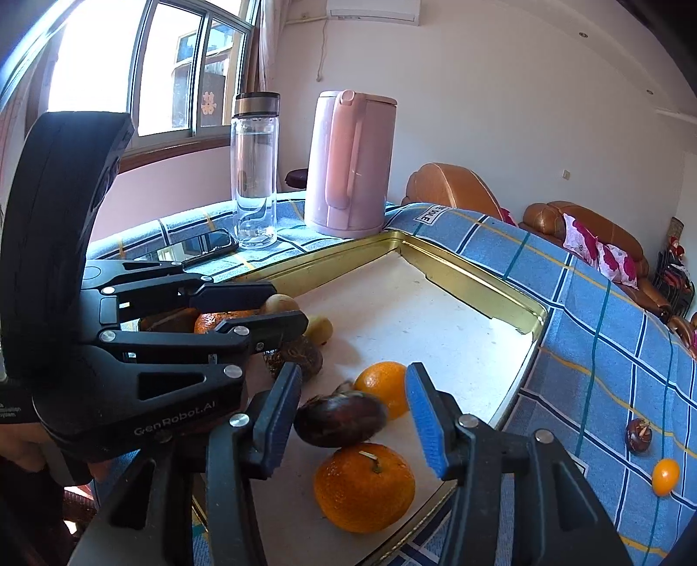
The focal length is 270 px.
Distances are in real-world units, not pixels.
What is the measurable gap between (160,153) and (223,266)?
125.1 centimetres

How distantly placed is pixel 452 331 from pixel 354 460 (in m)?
0.169

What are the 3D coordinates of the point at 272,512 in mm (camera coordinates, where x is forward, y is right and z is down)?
(100, -40, 109)

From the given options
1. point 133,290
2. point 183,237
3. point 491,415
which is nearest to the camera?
point 133,290

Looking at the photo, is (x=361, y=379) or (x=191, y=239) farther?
(x=191, y=239)

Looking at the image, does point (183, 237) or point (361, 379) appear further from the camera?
point (183, 237)

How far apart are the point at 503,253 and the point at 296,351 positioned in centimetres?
31.6

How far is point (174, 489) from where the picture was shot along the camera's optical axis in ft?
0.149

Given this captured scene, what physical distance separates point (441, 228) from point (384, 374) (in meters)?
0.305

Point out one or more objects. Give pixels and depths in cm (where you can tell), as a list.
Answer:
- small orange fruit (665,476)
- blurred dark chestnut (340,419): 9.2 cm

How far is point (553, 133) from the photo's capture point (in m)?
1.635

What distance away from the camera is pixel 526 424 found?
0.513ft

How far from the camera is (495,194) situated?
2124 mm

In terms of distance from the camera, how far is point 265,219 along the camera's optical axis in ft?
1.140

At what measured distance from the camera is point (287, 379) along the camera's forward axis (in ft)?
0.334

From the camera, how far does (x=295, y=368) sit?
11.0 cm

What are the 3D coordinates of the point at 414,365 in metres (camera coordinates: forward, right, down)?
(0.111, 0.027, 0.029)

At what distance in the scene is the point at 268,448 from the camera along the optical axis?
68mm
